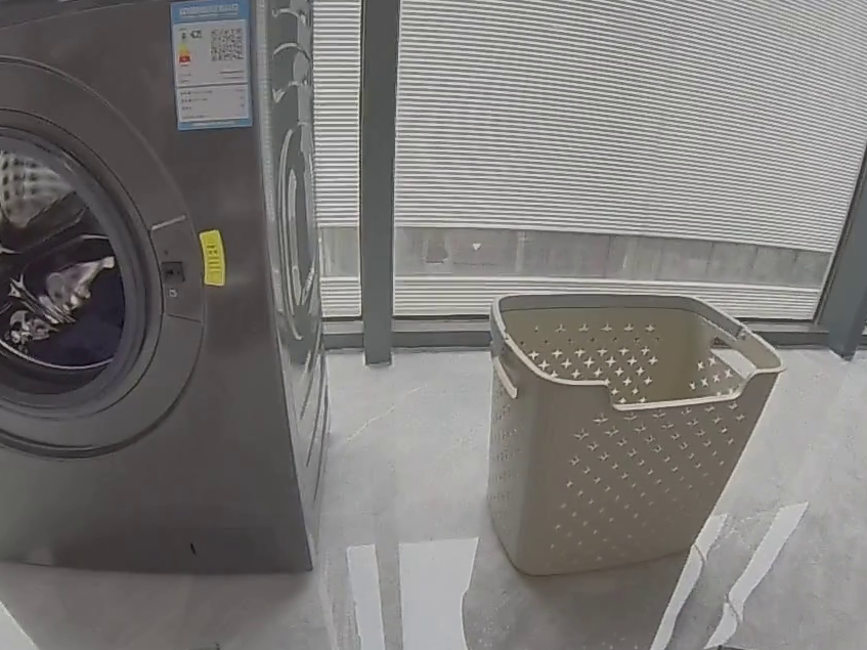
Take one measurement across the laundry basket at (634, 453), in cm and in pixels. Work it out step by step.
Physical span ≈ 42.6 cm
Endpoints: (632, 562), (637, 294)
Apparent span = sqrt((637 - 632)^2 + (562 - 294)^2) = 268 px
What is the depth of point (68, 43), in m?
0.348
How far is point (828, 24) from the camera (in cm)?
107.2
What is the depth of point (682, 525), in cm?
76.8
